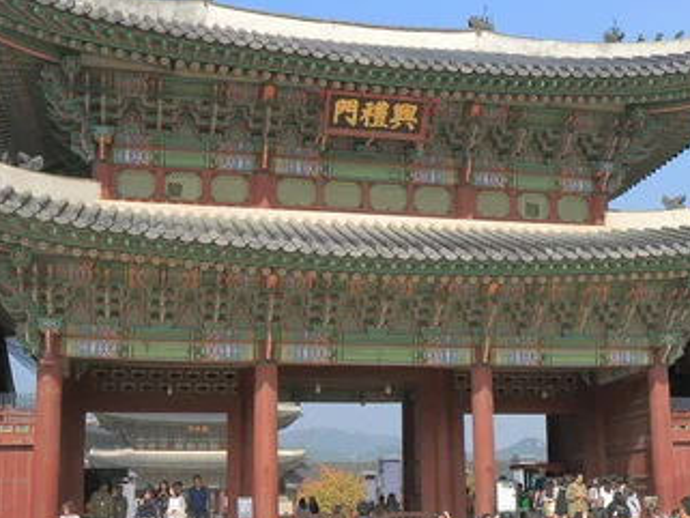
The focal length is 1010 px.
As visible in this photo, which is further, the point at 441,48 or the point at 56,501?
the point at 441,48

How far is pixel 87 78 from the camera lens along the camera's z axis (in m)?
20.5

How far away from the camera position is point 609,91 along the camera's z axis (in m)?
21.7

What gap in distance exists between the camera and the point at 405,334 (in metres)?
21.0

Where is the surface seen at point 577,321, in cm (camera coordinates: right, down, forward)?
(502, 134, 2143)

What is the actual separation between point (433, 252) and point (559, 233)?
14.5 feet

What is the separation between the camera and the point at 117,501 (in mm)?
23577

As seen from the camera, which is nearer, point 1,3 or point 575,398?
point 1,3

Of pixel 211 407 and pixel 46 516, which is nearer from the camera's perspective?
pixel 46 516

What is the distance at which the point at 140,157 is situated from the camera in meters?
21.4

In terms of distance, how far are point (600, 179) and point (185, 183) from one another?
9433 millimetres

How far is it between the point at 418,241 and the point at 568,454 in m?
8.80

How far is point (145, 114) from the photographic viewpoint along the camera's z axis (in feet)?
69.9

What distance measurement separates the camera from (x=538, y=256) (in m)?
19.5

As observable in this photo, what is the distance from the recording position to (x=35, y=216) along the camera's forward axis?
1765 cm

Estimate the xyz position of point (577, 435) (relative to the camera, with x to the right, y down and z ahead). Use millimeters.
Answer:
(5906, 4481, 25080)

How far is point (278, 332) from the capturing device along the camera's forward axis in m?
20.4

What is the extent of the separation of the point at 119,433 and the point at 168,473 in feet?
8.92

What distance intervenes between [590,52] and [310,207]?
879cm

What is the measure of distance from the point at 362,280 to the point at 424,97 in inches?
168

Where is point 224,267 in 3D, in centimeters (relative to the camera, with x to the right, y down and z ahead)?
(-219, 17, 1874)
